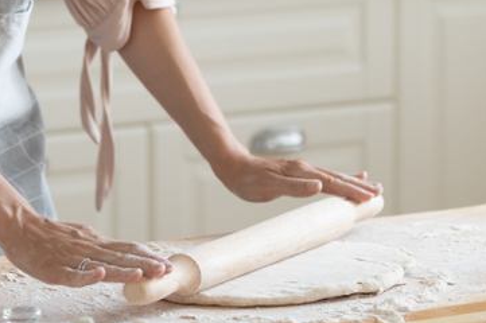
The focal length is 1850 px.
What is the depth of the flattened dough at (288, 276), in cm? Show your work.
Opposite edges: (169, 300), (406, 267)
Actual size ≈ 21.3 cm
Size in the image = √((406 - 169)² + (300 - 267)²) = 239 px
Depth = focal length × actual size / size in the image = 1850 × 21.3 / 239 = 164.9 cm
